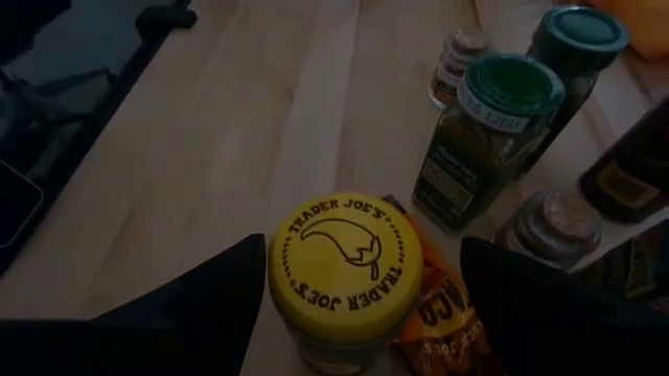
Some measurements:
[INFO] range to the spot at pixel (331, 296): 10 cm
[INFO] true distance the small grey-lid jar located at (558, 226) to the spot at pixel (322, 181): 15 cm
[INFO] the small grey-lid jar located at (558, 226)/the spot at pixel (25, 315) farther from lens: the spot at pixel (25, 315)
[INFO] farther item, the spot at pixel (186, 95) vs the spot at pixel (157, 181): the spot at pixel (186, 95)
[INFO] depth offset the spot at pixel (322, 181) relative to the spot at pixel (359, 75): -7 cm
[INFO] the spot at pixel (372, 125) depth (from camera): 29 cm
